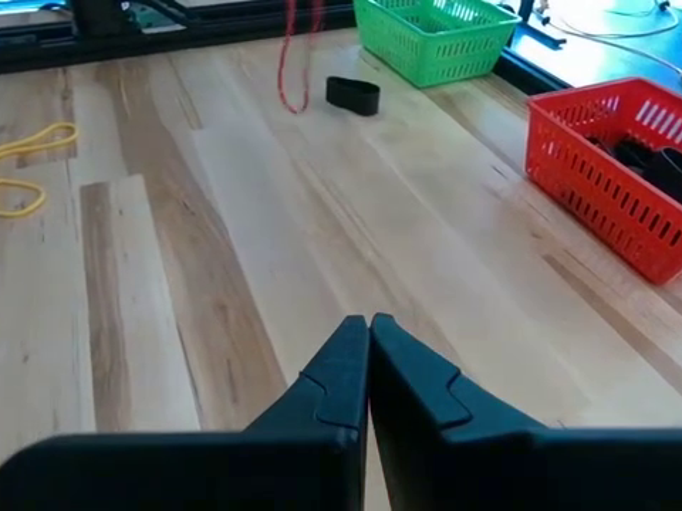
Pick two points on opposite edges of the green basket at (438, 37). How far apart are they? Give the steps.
True size: about 14.7 cm
Opposite edges: (363, 44), (505, 44)
Size in the image = 505 - 363 = 142 px
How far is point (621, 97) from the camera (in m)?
0.349
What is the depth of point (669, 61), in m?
2.547
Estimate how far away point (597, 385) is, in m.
0.229
